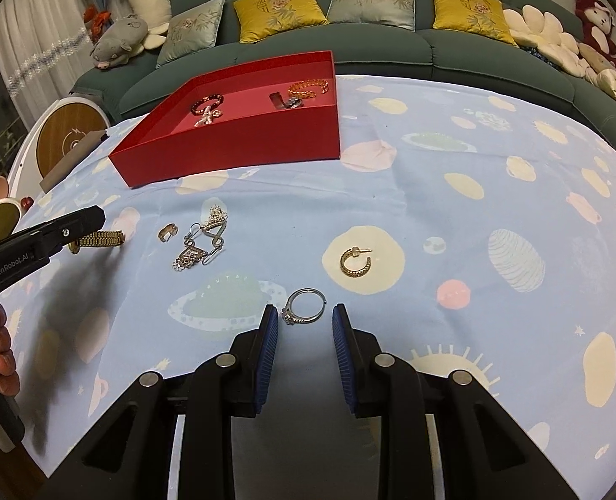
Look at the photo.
The point at column 272, row 440 is how far from the camera? No need to be exact.

Its depth is about 0.10 meters.

Please compare the point at column 329, row 30 and the point at column 476, row 317 and say which is nearer to the camera.

That's the point at column 476, row 317.

Give me the range from the camera to the point at column 195, row 177. No need to be exact.

Depth: 0.22 meters.

Along the viewing direction, how far away is the point at column 358, row 156? No need to be exact.

Roughly 0.21 meters.

Quick one: depth of the point at column 428, row 246? No need to be exact.

Roughly 0.14 meters from the viewpoint.

